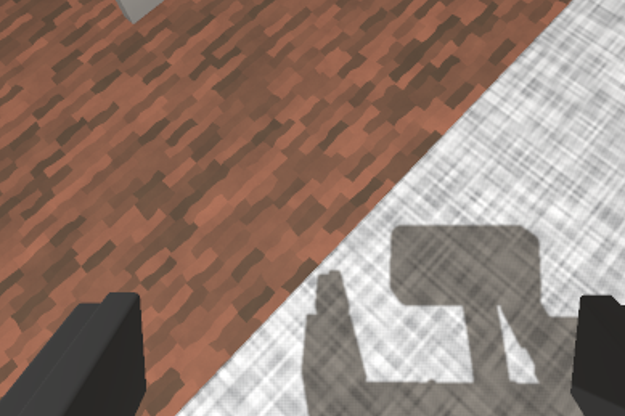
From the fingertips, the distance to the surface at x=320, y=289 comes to 31.6 cm.
